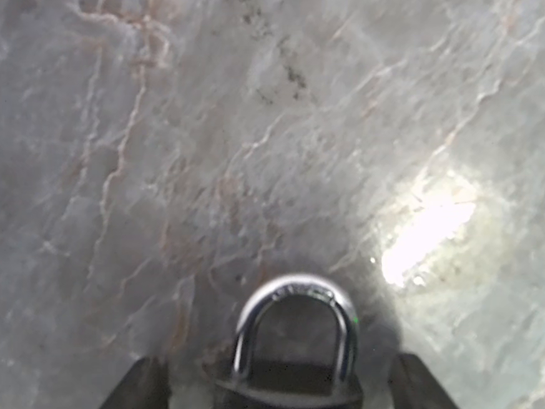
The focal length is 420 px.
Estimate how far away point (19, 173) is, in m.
0.09
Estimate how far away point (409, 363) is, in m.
0.09
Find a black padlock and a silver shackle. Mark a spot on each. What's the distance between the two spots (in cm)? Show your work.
Black padlock: at (284, 408), depth ≈ 8.7 cm
Silver shackle: at (301, 283), depth ≈ 9.0 cm
Offset across the image ≈ 2.3 cm
Depth offset = 9.0 - 8.7 = 0.3 cm
Distance = √(offset across the image² + depth offset²) = √(2.3² + 0.3²) = 2.3 cm
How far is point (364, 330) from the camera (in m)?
0.10
